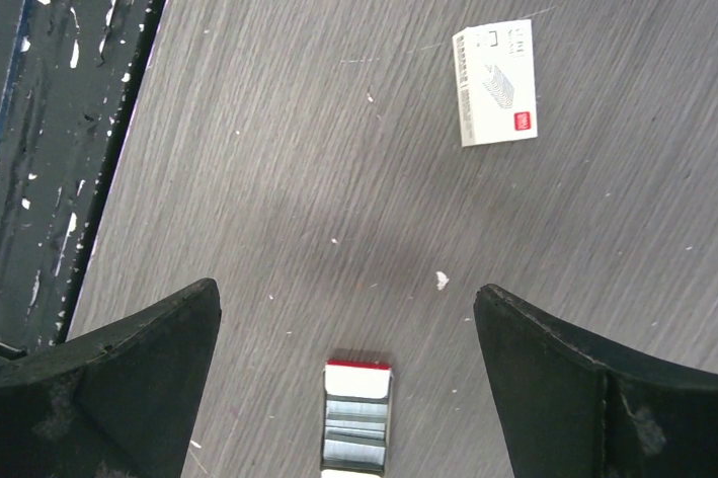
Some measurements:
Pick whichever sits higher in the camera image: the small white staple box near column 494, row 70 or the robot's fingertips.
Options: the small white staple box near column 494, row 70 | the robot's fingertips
the small white staple box near column 494, row 70

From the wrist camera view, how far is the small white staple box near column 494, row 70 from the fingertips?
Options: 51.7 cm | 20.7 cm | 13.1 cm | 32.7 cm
13.1 cm

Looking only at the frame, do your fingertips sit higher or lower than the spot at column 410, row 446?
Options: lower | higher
higher

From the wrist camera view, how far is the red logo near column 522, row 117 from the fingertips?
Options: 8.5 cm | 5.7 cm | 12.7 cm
12.7 cm

